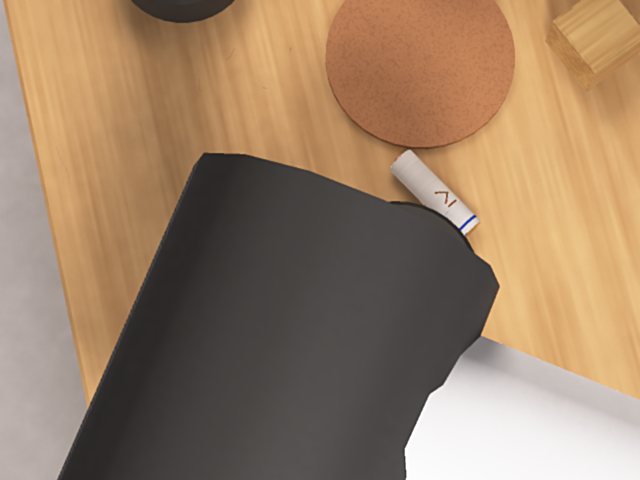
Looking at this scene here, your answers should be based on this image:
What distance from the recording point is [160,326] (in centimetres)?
38.6

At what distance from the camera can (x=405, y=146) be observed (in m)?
0.928

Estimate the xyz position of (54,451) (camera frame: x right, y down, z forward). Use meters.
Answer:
(-0.214, 0.170, 1.513)

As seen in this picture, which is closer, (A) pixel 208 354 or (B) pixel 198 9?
(A) pixel 208 354

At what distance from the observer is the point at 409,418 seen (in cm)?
38.7

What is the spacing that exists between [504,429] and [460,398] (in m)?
0.012

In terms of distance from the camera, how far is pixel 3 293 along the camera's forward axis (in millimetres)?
1541

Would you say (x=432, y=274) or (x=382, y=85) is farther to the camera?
(x=382, y=85)

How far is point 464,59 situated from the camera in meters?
0.936

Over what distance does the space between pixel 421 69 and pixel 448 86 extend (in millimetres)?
16

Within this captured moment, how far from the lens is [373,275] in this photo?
1.247ft

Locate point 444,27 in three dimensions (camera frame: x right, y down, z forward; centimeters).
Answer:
(6.2, -10.6, 94.0)

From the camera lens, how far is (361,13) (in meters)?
0.941

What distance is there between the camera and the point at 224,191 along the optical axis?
391 mm

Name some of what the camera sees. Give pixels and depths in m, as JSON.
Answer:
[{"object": "battery", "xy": [433, 191], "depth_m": 0.911}, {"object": "block", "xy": [595, 39], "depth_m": 0.908}]

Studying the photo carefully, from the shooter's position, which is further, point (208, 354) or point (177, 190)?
point (177, 190)

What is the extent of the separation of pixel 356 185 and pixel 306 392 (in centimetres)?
55.6

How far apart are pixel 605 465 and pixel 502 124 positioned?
0.544 metres
